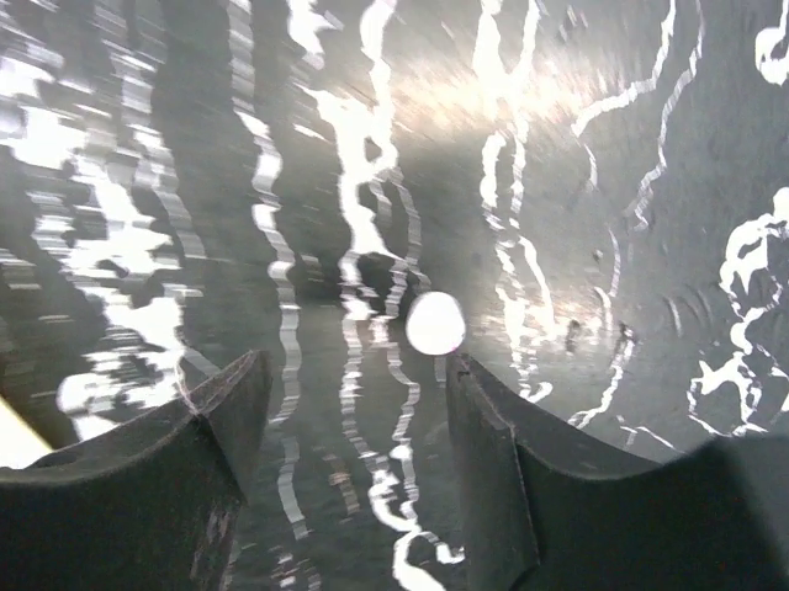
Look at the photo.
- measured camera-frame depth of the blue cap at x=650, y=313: Not in the image
